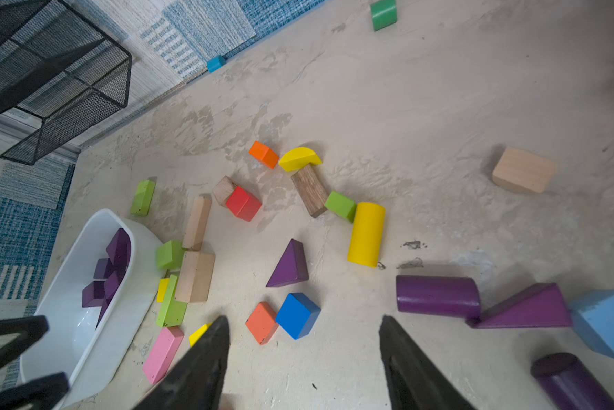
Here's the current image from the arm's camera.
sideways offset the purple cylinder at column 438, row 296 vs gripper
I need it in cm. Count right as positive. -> 10.9
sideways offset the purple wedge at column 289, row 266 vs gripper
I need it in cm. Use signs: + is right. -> -1.8
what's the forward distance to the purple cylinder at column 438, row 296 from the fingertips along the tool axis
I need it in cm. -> 7.7
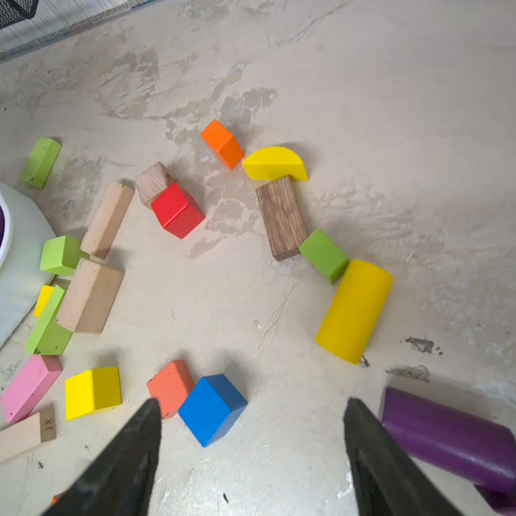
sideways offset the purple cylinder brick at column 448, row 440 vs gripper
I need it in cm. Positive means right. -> 10.0
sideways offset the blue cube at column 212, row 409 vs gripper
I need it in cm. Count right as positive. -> -2.9
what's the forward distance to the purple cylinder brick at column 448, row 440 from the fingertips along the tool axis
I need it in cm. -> 3.3
